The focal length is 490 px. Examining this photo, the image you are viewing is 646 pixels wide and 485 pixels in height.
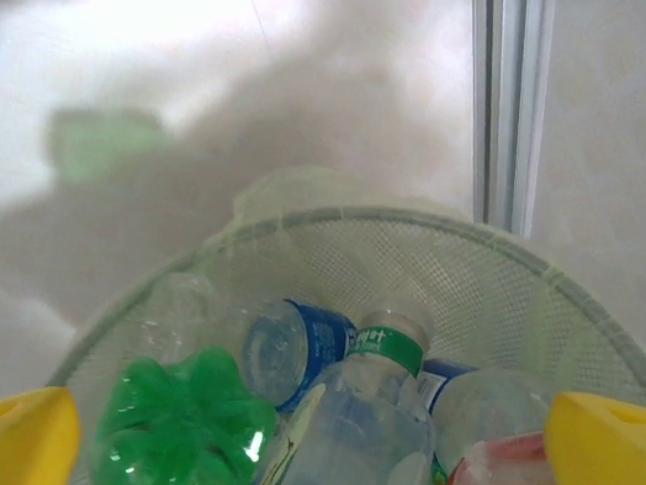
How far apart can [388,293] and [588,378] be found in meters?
0.12

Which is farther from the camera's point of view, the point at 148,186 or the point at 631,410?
the point at 148,186

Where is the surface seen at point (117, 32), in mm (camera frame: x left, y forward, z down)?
(116, 267, -119)

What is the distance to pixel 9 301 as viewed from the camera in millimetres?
353

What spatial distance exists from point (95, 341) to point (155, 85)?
155 mm

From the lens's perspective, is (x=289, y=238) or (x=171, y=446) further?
(x=289, y=238)

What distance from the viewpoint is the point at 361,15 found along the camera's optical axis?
31.2cm

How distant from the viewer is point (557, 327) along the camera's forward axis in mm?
218

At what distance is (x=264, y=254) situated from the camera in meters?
0.28

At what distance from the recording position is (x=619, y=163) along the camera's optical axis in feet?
1.06

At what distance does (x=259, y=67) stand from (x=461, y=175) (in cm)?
21.7

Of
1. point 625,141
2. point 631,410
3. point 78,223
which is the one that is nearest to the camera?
point 631,410

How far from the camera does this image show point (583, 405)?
85 mm

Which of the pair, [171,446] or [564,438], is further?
[171,446]

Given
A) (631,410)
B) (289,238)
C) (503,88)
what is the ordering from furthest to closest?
(503,88), (289,238), (631,410)

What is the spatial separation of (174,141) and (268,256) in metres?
0.11

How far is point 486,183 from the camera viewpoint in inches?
17.36

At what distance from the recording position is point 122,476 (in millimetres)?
144

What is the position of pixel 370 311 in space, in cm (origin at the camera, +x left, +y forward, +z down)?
(-2.9, 29.6, 4.2)

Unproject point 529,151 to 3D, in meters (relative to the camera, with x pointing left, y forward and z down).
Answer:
(-0.171, 0.404, -0.076)

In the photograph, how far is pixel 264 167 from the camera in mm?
359

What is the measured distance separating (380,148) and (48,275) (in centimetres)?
27.0

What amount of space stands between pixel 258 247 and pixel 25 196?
162 mm
